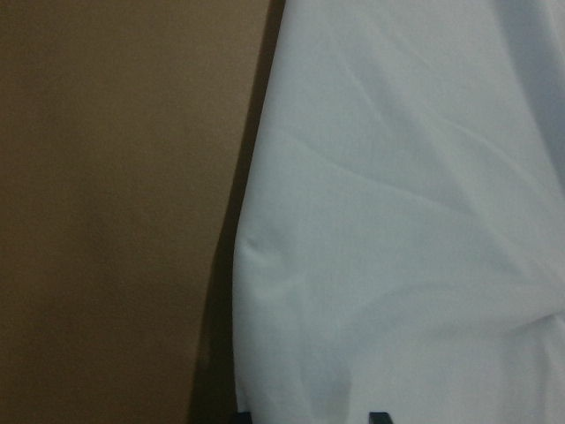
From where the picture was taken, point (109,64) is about six inches away.
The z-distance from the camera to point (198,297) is six inches.
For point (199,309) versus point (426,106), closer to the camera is point (199,309).
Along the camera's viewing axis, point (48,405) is five inches out.
